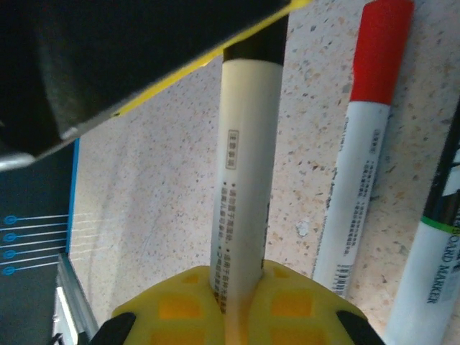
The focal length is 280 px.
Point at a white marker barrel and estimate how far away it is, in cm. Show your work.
Position in the image: (244, 180)
Opposite edges: (218, 162), (273, 167)
Size in pixels = √((273 - 218)² + (167 - 162)²) = 55 px
True size ≈ 1.4 cm
Distance from the camera = focal length · true size / size in pixels = 280 · 1.4 / 55 = 7.1 cm
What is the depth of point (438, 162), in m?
0.10
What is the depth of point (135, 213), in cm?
30.5
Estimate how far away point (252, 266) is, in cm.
7.2
